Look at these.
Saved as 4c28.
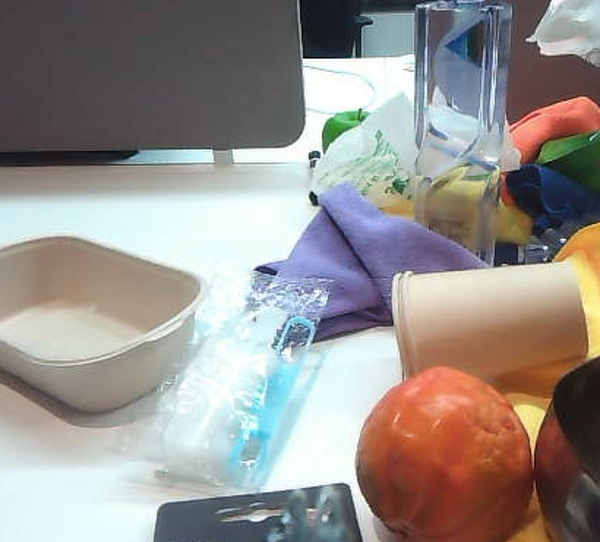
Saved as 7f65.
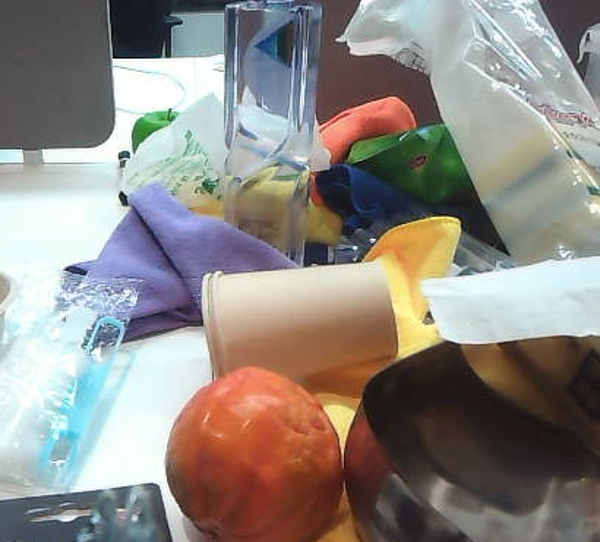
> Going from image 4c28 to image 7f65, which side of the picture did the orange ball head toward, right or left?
left
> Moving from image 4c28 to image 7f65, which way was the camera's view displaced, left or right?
right
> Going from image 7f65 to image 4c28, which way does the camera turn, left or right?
left
